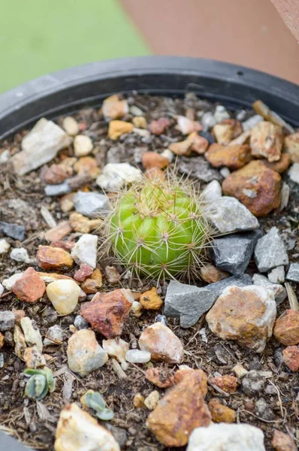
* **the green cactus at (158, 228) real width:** 0.05 metres.
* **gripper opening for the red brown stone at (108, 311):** 0.02 metres.
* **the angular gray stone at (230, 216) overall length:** 0.03 metres.
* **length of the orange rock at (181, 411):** 0.03 metres.
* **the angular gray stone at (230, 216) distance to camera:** 0.43 metres.
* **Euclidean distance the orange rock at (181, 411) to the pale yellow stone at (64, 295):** 0.08 metres.
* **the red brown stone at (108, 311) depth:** 0.39 metres.
